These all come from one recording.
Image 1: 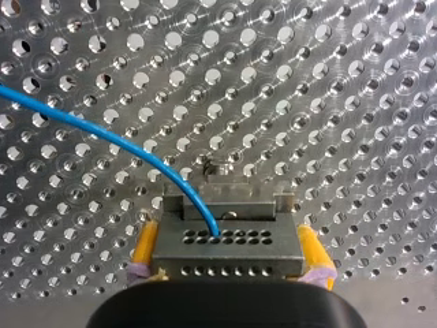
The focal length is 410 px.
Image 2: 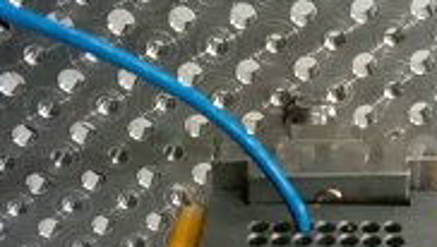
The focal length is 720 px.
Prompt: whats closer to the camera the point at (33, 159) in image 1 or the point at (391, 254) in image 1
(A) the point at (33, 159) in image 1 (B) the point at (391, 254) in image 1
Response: A

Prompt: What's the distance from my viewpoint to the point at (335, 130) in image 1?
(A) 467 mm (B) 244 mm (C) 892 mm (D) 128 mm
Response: B

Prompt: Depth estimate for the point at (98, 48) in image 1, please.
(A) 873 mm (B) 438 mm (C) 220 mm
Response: C

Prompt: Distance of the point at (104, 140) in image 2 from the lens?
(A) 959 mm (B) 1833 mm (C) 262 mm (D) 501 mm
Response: C

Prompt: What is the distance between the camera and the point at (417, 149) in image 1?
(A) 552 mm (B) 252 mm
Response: B

